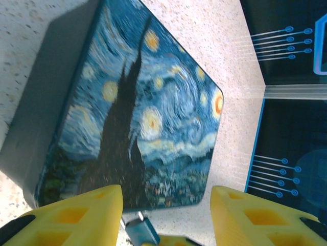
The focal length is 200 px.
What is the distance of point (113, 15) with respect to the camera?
0.351ft

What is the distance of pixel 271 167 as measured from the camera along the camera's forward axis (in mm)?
676

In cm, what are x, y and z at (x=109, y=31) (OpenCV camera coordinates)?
(-2.9, -4.8, 10.5)

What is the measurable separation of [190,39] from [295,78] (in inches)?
21.77

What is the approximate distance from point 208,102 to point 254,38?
48.5 centimetres

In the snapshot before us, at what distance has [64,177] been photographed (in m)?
0.092

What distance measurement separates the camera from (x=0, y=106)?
0.131 metres

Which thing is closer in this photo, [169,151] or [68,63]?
[68,63]

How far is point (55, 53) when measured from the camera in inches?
4.70

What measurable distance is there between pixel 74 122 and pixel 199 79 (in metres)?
0.124

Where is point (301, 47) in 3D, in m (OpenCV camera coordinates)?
(0.388, -0.210, 0.551)

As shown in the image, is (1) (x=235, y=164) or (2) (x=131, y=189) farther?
(1) (x=235, y=164)

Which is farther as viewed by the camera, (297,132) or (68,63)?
(297,132)

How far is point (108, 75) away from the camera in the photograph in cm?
10.5

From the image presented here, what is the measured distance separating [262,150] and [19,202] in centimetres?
73.6

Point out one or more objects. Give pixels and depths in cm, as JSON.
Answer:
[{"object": "padlock", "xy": [139, 231], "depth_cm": 16.8}, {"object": "box", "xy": [143, 108], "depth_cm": 12.8}]

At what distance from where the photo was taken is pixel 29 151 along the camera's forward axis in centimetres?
10.2

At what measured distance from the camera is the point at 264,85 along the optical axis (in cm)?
71.0
